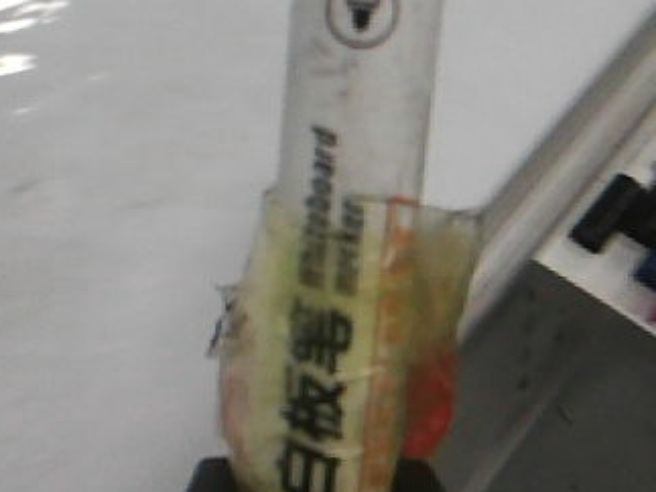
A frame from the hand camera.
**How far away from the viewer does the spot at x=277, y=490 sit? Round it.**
10 centimetres

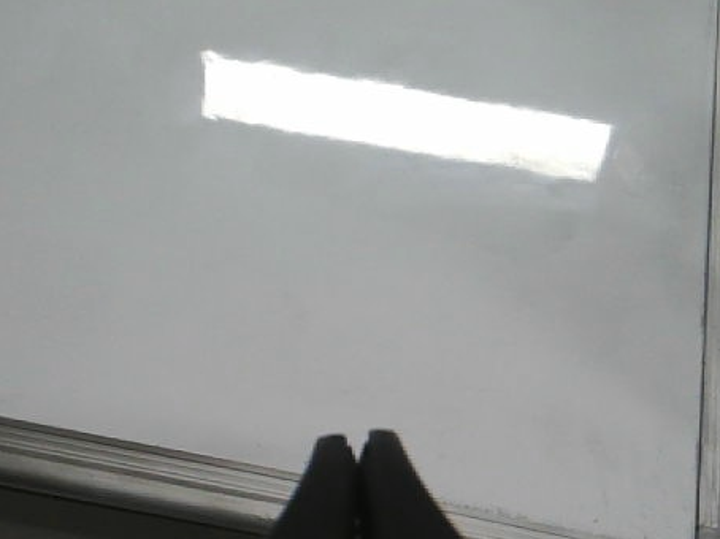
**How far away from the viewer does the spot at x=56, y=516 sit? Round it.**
31 centimetres

